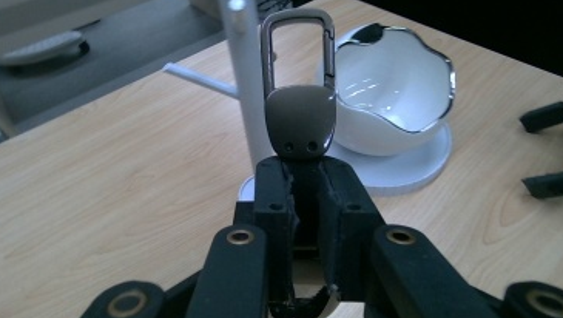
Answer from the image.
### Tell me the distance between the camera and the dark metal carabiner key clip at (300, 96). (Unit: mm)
111

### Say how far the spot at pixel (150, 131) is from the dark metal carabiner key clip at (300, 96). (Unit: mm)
345

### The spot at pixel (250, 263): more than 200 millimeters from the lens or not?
no

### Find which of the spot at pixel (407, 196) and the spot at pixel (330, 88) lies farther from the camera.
spot at pixel (407, 196)

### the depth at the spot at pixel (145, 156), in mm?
383

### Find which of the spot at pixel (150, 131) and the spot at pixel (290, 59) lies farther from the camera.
spot at pixel (290, 59)

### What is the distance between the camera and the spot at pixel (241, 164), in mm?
370

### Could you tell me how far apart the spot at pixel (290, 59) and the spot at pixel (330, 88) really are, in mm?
415

